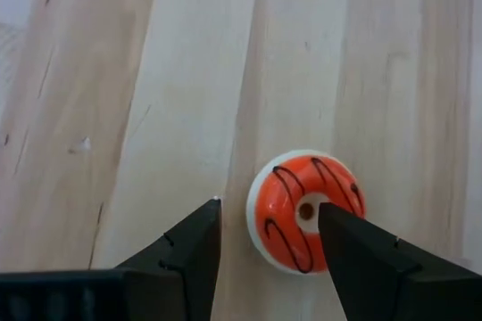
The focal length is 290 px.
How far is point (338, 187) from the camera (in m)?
0.110
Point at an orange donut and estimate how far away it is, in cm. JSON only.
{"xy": [303, 179], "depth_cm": 10.8}
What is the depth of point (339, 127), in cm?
13.5
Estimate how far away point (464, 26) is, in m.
0.158
